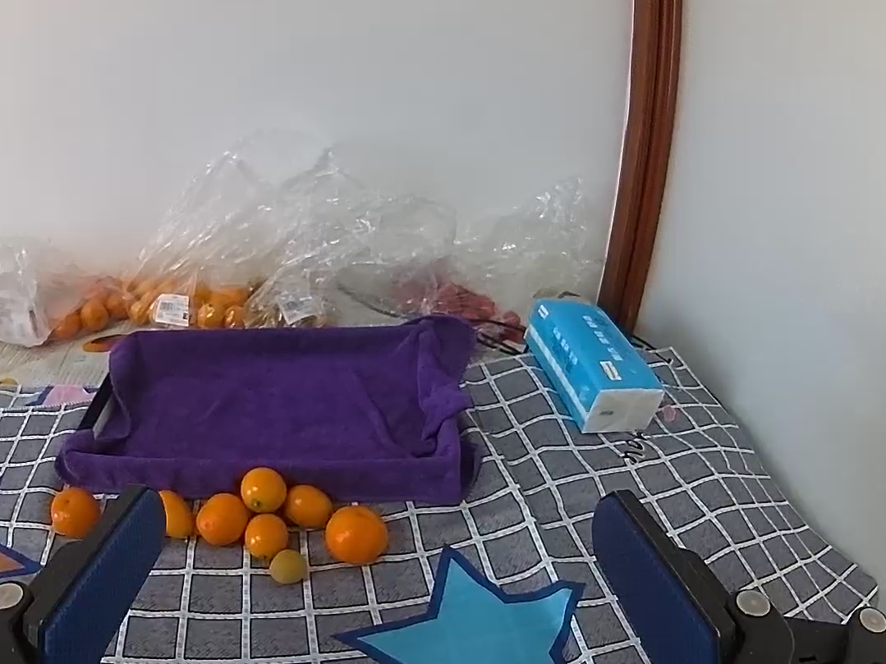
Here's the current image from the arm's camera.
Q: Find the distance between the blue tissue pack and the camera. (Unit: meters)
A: 0.423
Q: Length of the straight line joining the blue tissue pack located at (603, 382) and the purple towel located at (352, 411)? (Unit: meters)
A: 0.233
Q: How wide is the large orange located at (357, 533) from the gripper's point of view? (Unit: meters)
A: 0.042
